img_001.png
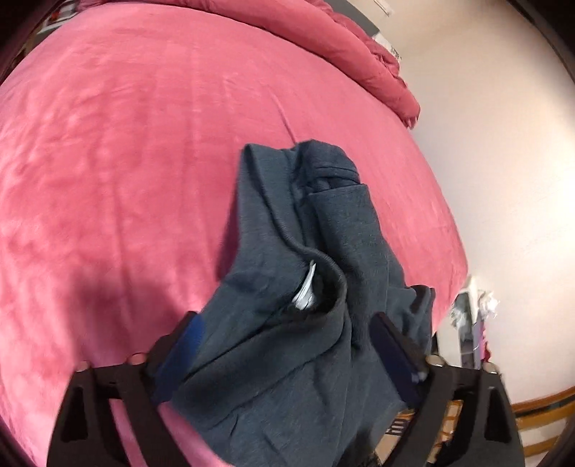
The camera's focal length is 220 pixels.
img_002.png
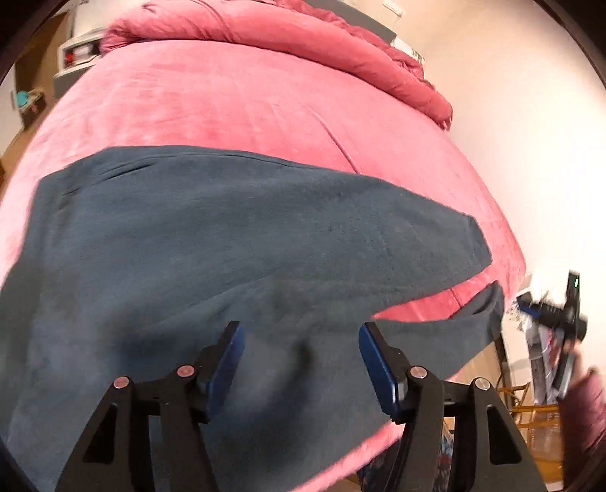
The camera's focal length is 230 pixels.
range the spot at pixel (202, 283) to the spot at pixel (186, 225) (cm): 6
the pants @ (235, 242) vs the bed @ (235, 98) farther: bed
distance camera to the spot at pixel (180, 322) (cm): 17
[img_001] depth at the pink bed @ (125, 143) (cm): 16
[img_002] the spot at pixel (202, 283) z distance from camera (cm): 19
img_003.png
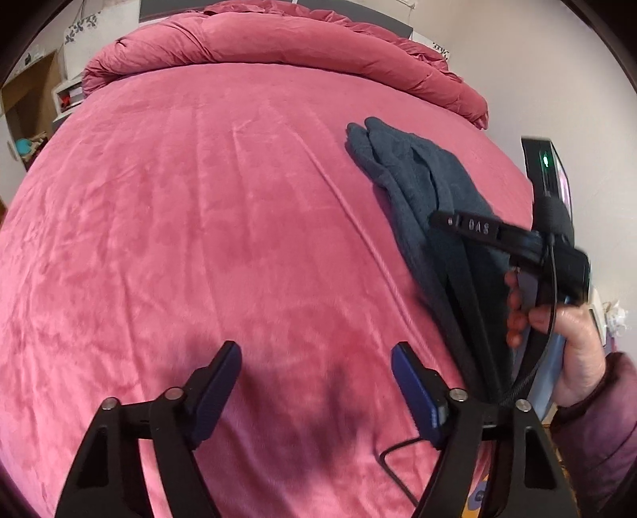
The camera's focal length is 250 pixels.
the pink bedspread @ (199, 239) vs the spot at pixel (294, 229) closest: pink bedspread @ (199, 239)
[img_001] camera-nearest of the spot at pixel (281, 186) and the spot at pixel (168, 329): spot at pixel (168, 329)
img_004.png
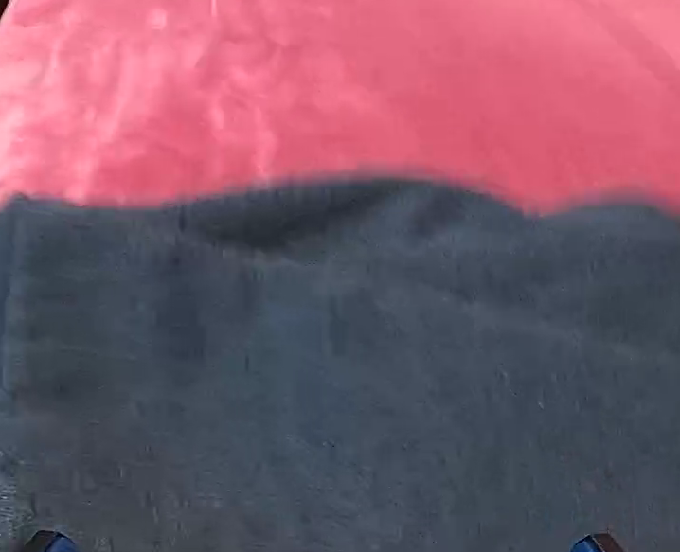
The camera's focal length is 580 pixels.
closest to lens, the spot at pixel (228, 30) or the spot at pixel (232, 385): spot at pixel (232, 385)
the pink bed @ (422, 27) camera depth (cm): 42
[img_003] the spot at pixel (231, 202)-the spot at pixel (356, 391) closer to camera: spot at pixel (356, 391)
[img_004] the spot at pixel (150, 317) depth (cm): 16
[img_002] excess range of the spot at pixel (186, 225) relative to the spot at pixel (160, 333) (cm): 4
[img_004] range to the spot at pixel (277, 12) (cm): 41
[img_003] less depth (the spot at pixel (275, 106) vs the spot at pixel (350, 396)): spot at pixel (350, 396)
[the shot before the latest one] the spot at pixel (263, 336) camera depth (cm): 17
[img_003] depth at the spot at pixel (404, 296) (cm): 21
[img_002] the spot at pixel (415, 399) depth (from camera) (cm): 6
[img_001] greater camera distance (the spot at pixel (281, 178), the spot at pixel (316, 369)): spot at pixel (281, 178)
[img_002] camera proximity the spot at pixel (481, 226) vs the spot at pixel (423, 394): spot at pixel (423, 394)
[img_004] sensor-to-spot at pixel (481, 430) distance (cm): 16
